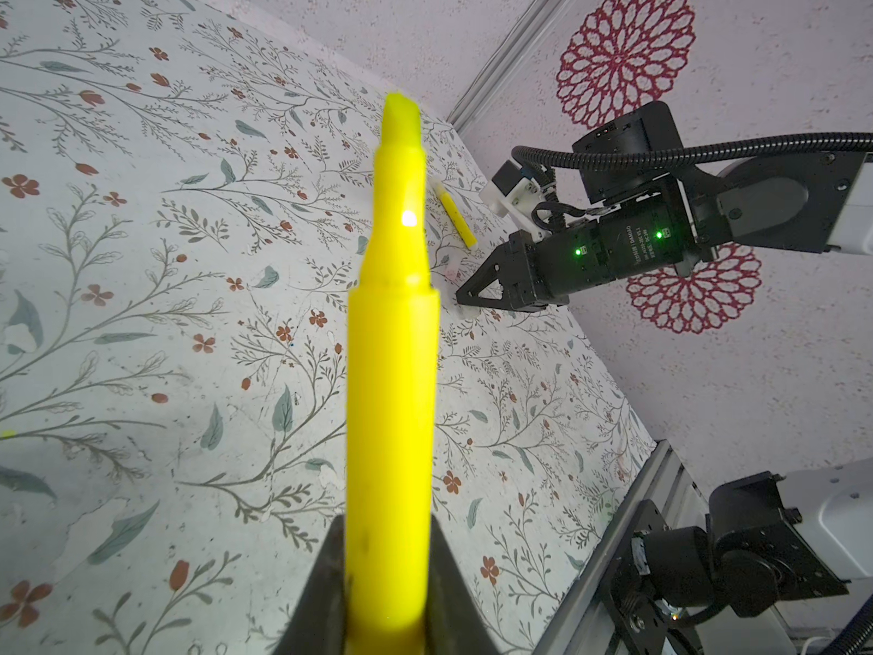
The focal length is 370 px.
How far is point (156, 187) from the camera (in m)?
0.277
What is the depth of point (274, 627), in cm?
18.7
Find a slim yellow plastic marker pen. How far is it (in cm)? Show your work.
Pixel: (394, 301)
Edges: (348, 372), (435, 376)
Span in pixels = sqrt((435 - 348)^2 + (376 - 372)^2) = 87 px
Real span ≈ 1.4 cm
Distance from the camera = focal length * real span / span in pixels = 370 * 1.4 / 87 = 6.0 cm
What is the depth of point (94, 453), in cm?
17.9
